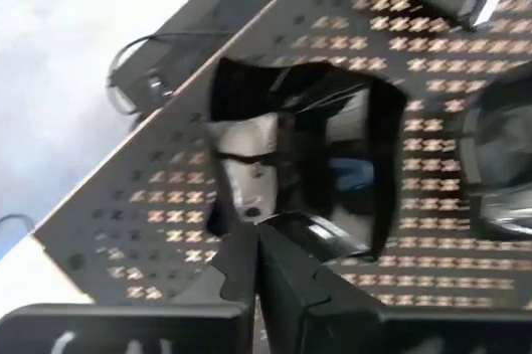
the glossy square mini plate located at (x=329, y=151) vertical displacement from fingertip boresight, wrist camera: 13 mm up
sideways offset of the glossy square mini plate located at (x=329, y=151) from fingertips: 41 mm to the right
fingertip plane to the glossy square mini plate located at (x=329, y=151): 70 mm
